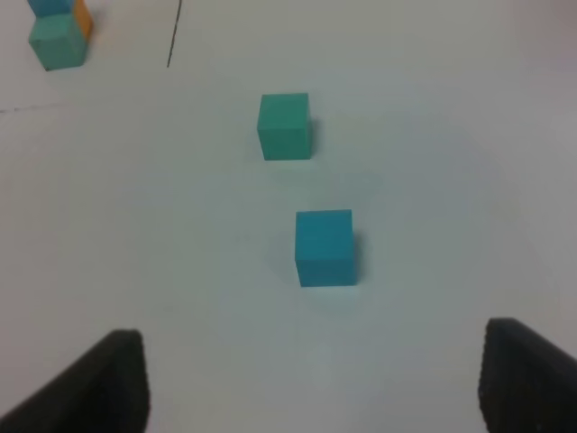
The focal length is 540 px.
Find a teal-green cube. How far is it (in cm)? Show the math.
Location: (283, 126)
Endpoints: (283, 94), (285, 158)
Span in the image = √((285 − 283)² + (158 − 94)²) = 64 px
Real span ≈ 5.2 cm
Distance from the camera = focal length × real span ÷ span in the image = 540 × 5.2 ÷ 64 = 43.9 cm
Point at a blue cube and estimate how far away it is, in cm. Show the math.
Location: (325, 239)
Endpoints: (323, 211), (326, 285)
Span in the image = √((326 − 323)² + (285 − 211)²) = 74 px
Real span ≈ 5.1 cm
Distance from the camera = focal length × real span ÷ span in the image = 540 × 5.1 ÷ 74 = 37.2 cm
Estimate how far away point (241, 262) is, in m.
0.395
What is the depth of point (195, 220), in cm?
42.2
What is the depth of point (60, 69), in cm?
55.3
